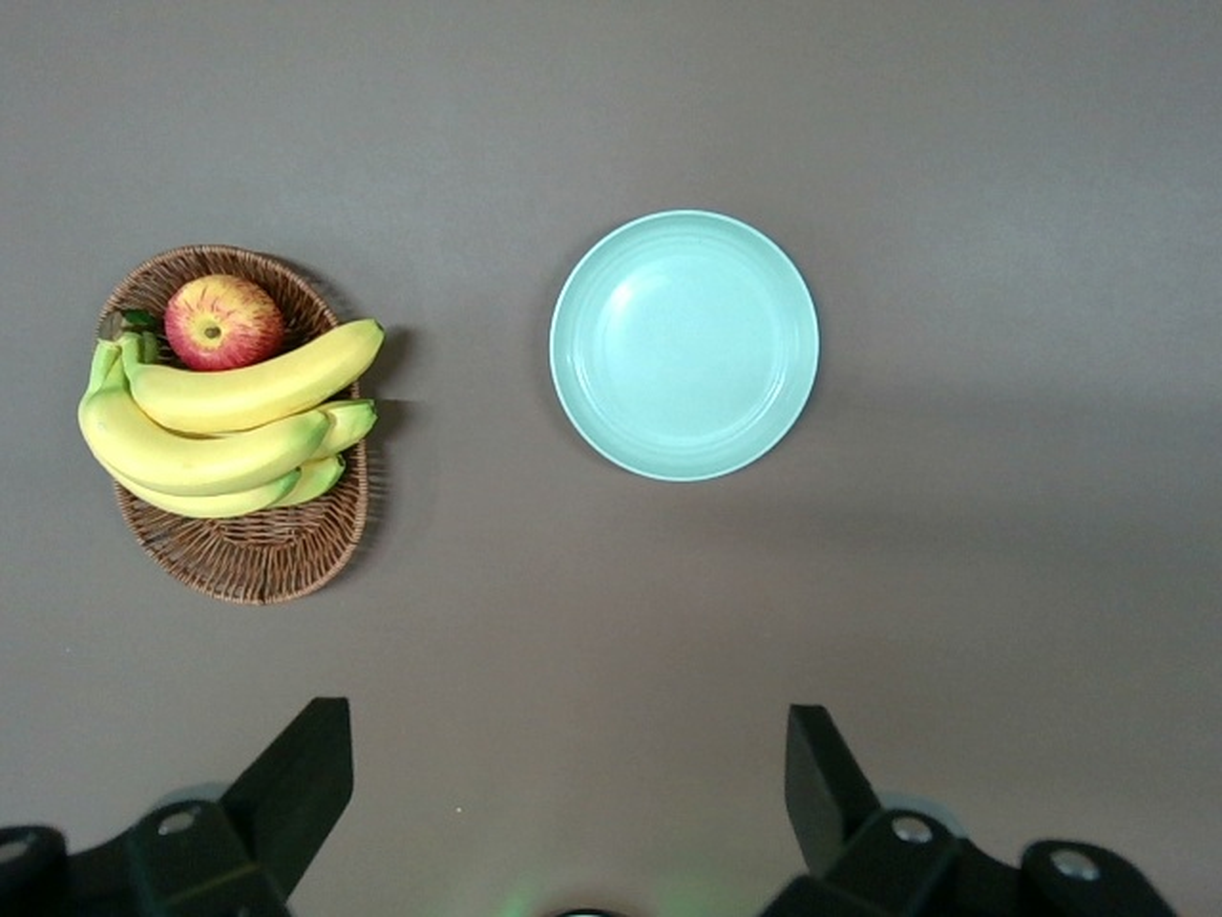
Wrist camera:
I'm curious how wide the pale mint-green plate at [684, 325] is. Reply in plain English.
From the image, the width of the pale mint-green plate at [684, 325] is estimated at 19.8 centimetres.

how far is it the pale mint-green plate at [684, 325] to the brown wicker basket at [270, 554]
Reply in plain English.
The straight-line distance between the pale mint-green plate at [684, 325] and the brown wicker basket at [270, 554] is 38.6 centimetres.

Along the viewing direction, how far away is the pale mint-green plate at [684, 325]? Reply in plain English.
The depth of the pale mint-green plate at [684, 325] is 56.5 centimetres.

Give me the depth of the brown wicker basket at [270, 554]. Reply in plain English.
Measured from the camera, the brown wicker basket at [270, 554] is 61.0 centimetres away.

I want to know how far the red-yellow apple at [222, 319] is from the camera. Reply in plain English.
From where the picture was taken, the red-yellow apple at [222, 319] is about 51.0 centimetres away.

